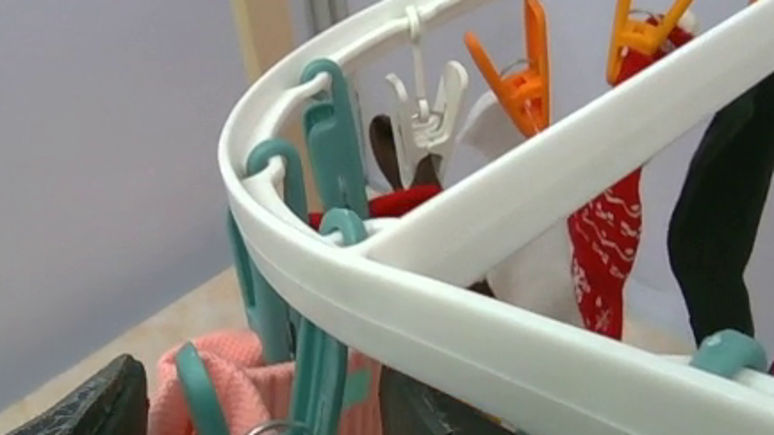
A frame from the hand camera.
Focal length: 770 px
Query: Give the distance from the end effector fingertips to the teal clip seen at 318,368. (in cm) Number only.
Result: 1
